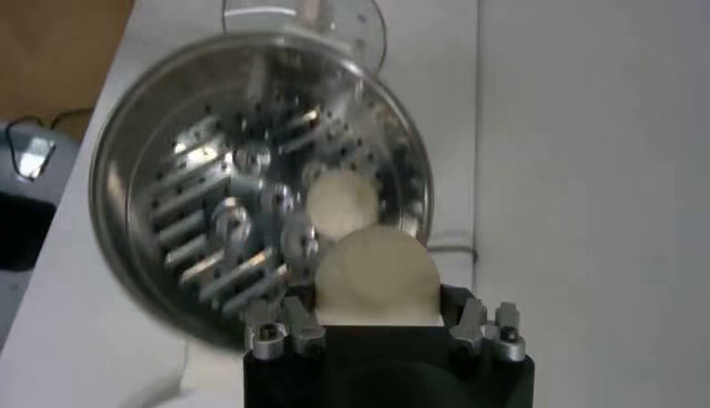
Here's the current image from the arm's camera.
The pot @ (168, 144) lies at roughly 37.2 cm from the camera.
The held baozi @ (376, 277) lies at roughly 22.7 cm from the camera.
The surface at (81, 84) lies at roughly 119.2 cm from the camera.
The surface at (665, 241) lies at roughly 32.6 cm from the camera.
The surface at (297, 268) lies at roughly 38.2 cm from the camera.
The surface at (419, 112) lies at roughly 65.8 cm from the camera.
